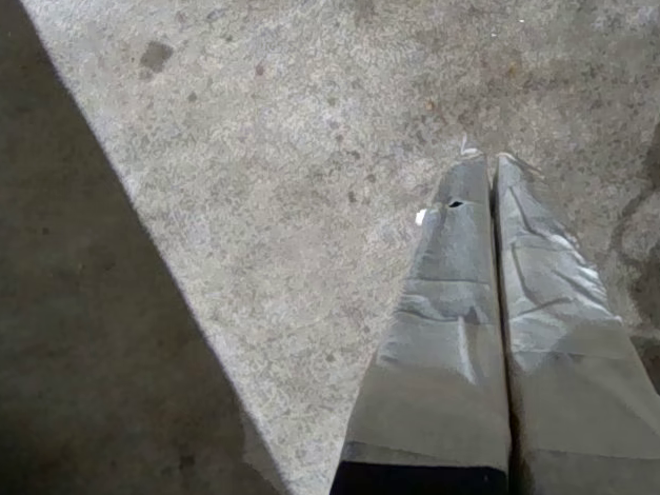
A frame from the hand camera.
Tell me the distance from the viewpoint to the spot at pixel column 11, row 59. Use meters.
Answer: About 0.517 meters from the camera.
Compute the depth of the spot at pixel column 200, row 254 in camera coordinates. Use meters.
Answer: Maybe 0.534 meters.
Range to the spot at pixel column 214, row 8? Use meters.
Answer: Depth: 0.481 meters.
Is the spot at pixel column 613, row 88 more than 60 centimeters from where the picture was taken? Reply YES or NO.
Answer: NO
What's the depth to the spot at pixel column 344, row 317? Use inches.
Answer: Maybe 20.8 inches.
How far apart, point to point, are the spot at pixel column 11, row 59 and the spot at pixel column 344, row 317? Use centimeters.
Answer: Roughly 30.7 centimeters in a straight line.
